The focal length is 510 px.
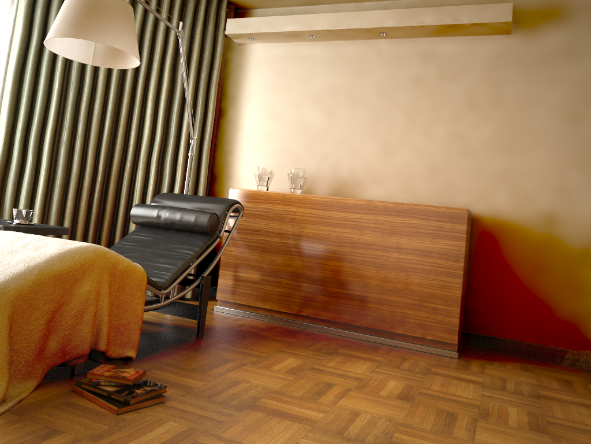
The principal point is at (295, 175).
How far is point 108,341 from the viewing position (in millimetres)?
2154

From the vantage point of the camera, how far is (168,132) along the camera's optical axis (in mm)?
4060

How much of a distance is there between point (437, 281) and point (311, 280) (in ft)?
2.71

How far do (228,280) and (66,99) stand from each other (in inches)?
70.1

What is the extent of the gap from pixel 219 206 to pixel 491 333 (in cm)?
198

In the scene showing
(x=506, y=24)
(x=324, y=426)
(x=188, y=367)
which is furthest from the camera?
(x=506, y=24)

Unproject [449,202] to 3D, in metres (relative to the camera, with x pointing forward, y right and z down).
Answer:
(3.59, 1.08, 0.19)

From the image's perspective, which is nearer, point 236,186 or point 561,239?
point 561,239

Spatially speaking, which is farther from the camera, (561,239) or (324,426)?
(561,239)

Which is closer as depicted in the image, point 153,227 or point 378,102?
point 153,227

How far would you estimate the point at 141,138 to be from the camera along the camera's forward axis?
13.2 feet

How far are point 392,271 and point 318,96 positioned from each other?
155 centimetres

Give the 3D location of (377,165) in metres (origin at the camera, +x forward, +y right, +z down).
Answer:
(3.82, 0.61, -0.08)

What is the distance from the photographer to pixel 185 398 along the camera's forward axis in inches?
75.0

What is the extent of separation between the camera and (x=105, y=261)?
6.98 feet

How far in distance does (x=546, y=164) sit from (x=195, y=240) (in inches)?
91.9

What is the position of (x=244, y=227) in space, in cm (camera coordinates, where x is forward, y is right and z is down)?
(367, -36, 37)

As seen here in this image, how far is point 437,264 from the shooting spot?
3.14 metres

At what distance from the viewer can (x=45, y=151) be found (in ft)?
11.9

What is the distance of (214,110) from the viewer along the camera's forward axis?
4.17 metres

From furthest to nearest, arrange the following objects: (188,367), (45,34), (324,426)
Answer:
(45,34) > (188,367) > (324,426)

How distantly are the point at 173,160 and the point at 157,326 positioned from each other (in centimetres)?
145

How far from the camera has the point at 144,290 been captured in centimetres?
235
